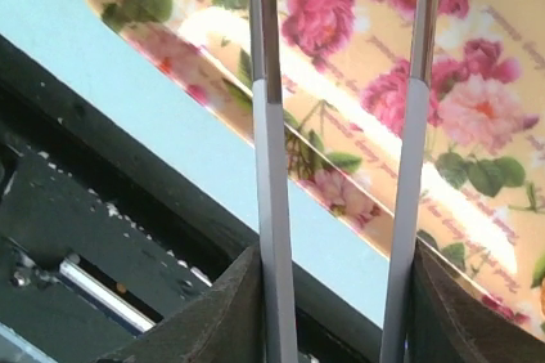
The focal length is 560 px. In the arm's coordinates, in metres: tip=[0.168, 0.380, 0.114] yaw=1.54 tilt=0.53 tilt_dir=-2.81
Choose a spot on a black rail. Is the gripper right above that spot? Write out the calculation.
Black rail: at (50, 236)
Going straight down, the gripper lands at: (385, 147)
Gap right in the image ≈ -0.176 m
Gap up in the image ≈ -0.060 m
Image right, in the arm's axes = (cos(yaw), sin(yaw)) = (cos(1.54), sin(1.54)) = (0.031, 1.000)
Image up, in the arm's axes = (-sin(yaw), cos(yaw)) = (-1.000, 0.031)
Move = gap right * image right + gap up * image up = -0.176 * (0.031, 1.000) + (-0.060) * (-1.000, 0.031) = (0.055, -0.178) m
New position = tip + move = (0.168, 0.380) + (0.055, -0.178) = (0.223, 0.202) m
Length of the move = sqrt(0.055^2 + (-0.178)^2) = 0.186 m
Lined up (within 0.02 m)? 0.186 >= 0.02, so no
